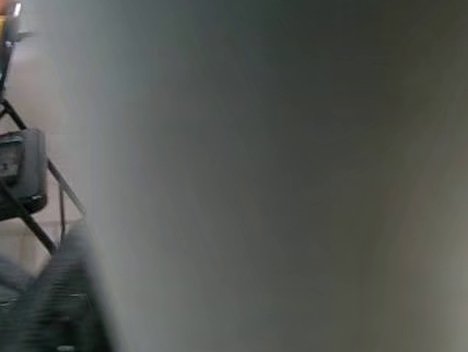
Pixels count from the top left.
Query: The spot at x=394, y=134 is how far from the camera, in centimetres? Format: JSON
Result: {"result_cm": 5.1}
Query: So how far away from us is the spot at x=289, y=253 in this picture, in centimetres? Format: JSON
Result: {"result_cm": 5.6}
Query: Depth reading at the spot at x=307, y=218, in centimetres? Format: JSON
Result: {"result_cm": 5.4}
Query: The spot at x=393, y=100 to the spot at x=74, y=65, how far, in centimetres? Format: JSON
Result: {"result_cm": 3.6}
